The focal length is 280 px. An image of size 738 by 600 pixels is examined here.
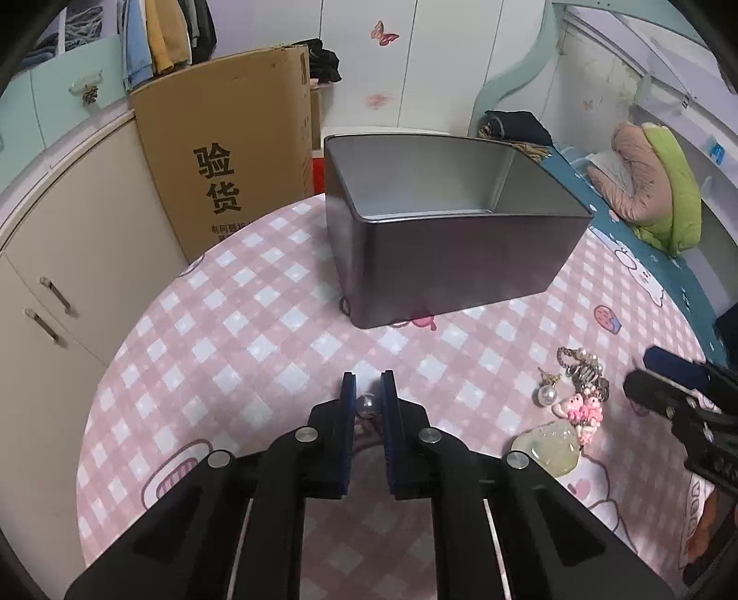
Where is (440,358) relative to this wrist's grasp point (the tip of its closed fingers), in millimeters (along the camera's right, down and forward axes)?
(36, -9, 13)

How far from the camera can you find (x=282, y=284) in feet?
0.54

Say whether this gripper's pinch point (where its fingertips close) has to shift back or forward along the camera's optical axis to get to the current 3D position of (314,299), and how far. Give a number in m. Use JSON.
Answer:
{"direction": "forward", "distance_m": 0.030}

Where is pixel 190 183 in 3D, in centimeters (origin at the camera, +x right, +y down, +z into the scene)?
(-51.0, -35.7, 63.0)

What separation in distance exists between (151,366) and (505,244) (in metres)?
0.20

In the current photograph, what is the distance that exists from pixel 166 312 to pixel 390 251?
0.14m

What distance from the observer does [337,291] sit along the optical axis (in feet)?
0.54

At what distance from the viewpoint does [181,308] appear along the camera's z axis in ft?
0.49

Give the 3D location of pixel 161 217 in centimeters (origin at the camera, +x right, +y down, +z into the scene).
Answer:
(-65.8, -28.9, 68.6)

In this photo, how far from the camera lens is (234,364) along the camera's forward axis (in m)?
0.13

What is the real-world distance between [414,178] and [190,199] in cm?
77.9

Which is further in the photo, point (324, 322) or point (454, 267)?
point (324, 322)

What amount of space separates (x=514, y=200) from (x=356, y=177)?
0.404ft

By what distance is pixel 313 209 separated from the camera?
0.21 meters

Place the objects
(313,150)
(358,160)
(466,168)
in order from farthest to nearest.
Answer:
(313,150)
(466,168)
(358,160)

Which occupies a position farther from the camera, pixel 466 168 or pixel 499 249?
pixel 466 168

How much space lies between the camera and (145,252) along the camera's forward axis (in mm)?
630

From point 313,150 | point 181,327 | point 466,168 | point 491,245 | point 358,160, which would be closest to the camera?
point 491,245

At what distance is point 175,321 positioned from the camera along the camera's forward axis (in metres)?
0.14

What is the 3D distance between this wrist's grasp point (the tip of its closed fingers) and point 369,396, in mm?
6

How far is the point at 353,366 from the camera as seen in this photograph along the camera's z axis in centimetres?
13.8

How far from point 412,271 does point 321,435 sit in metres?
0.08

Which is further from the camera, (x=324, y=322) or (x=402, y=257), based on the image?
(x=324, y=322)

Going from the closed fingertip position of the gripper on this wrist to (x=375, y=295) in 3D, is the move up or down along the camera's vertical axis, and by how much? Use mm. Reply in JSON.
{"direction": "up", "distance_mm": 41}

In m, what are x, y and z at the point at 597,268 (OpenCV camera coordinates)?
(0.209, -0.037, 0.201)

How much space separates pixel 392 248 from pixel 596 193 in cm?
154.4

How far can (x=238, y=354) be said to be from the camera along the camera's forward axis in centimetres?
13.7
